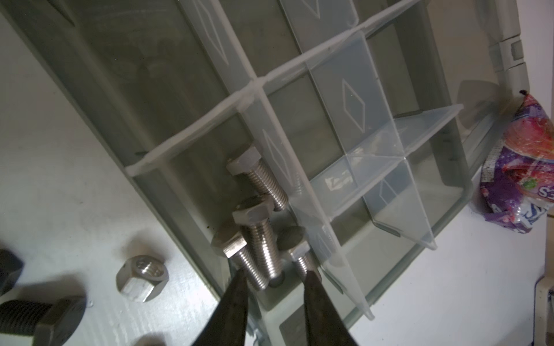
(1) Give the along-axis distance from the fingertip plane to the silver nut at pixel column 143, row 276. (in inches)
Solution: Roughly 0.5in.
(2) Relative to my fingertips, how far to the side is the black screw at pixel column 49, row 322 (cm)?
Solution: Probably 11.4cm to the left.
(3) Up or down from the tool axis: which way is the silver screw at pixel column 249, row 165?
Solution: Go up.
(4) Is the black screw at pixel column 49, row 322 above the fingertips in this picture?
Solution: No.
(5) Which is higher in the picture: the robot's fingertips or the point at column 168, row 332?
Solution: The robot's fingertips are higher in the picture.
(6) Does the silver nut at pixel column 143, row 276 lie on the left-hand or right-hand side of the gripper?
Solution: The silver nut at pixel column 143, row 276? left.
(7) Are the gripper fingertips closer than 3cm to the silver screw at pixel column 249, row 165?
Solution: no
